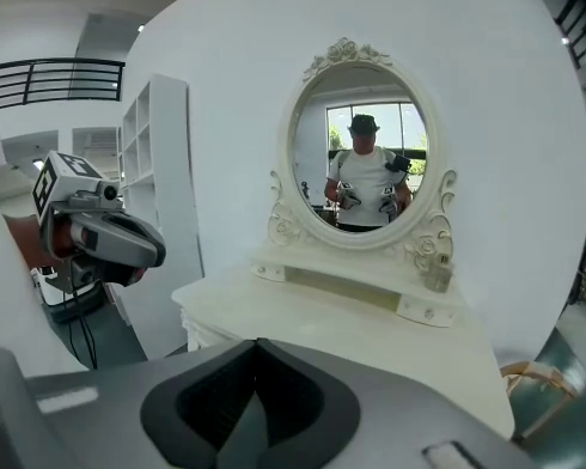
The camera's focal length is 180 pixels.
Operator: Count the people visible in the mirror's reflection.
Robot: one person
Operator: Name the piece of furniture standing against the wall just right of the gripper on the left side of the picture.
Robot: a white shelving unit
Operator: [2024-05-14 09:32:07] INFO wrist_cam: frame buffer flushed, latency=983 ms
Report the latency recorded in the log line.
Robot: The recorded latency is 983 ms.
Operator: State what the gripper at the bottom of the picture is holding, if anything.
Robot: nothing
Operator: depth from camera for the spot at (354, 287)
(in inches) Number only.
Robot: 26.0
